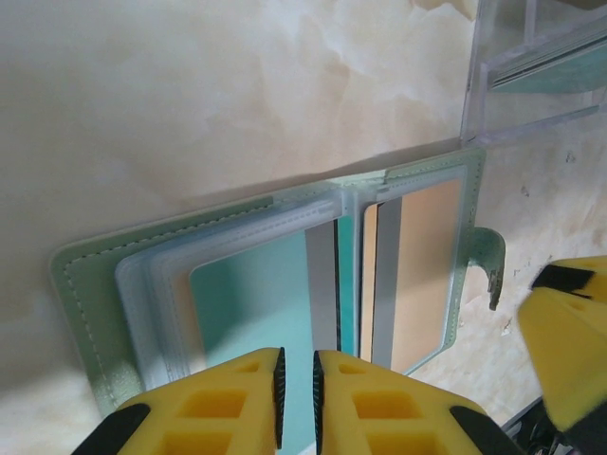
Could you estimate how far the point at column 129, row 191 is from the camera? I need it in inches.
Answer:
3.5 inches
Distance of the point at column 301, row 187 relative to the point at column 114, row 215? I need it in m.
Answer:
0.054 meters
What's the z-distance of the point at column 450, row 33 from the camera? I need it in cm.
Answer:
13.5 centimeters
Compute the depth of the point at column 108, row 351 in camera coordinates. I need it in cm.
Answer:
9.5 centimeters
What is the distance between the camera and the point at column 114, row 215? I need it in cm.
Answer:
8.8 centimeters
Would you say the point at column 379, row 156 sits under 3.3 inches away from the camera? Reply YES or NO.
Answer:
NO
